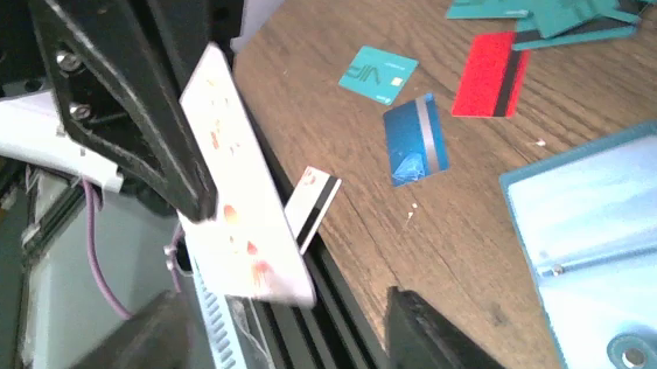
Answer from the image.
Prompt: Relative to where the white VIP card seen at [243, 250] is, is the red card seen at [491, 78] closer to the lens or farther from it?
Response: farther

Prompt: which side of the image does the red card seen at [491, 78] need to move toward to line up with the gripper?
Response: left

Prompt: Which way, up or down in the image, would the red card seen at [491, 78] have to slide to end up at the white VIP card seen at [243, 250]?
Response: down

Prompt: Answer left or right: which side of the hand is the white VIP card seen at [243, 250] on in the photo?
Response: left

